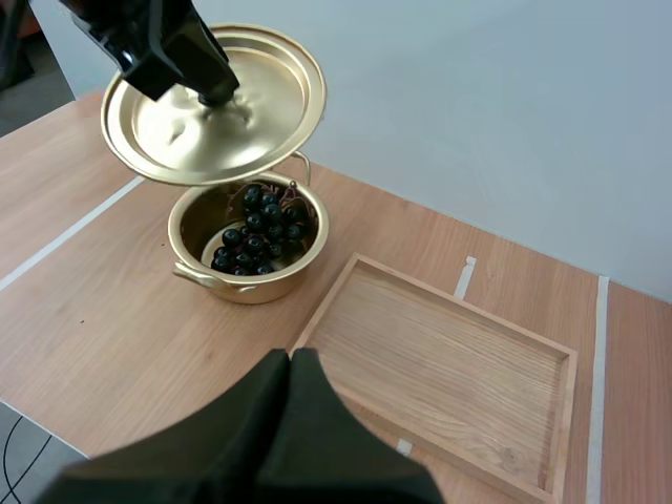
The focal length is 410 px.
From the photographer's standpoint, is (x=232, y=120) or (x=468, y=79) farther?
(x=468, y=79)

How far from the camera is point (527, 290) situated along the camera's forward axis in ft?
1.625

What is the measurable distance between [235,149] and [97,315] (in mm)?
254

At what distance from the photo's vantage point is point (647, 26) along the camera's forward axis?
1.105ft

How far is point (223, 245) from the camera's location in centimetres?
47.6

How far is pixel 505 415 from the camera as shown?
1.264 feet

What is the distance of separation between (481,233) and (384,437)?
1.010ft

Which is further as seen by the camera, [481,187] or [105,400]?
[481,187]

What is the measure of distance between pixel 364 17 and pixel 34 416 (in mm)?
500

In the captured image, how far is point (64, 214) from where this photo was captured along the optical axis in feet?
1.639

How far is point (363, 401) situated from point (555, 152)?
0.334 m

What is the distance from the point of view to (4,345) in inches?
15.31

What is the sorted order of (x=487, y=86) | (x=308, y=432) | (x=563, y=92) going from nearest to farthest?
(x=308, y=432) < (x=563, y=92) < (x=487, y=86)

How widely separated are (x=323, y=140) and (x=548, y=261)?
1.131ft

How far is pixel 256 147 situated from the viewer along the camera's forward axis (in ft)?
0.985

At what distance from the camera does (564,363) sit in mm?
419

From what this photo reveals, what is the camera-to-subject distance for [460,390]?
1.303ft

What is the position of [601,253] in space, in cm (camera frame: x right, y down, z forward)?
(32.5, -0.3, 49.9)

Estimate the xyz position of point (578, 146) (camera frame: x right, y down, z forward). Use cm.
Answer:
(25.3, -11.6, 42.6)

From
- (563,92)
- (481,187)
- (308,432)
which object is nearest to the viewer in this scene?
(308,432)

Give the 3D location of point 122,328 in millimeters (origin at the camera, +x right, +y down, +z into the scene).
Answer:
(-221, 74, 412)

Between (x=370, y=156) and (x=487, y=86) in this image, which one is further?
(x=370, y=156)

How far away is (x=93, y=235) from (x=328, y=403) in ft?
1.635
